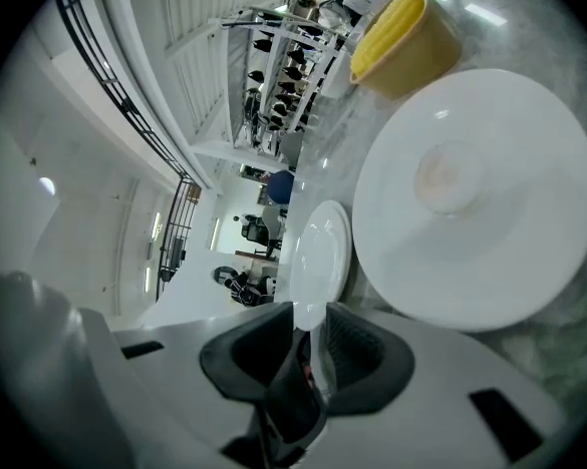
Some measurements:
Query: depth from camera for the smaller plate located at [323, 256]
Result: Along the camera's viewing axis, the smaller plate located at [323, 256] is 0.181 meters out.
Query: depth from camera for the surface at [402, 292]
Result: Along the camera's viewing axis, the surface at [402, 292] is 0.079 meters out.
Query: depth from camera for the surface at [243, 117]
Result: Along the camera's viewing axis, the surface at [243, 117] is 2.058 meters out.
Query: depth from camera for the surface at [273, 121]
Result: Along the camera's viewing axis, the surface at [273, 121] is 2.107 meters out.
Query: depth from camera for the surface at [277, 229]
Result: Along the camera's viewing axis, the surface at [277, 229] is 1.840 meters out.
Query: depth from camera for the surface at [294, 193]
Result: Along the camera's viewing axis, the surface at [294, 193] is 0.495 meters out.
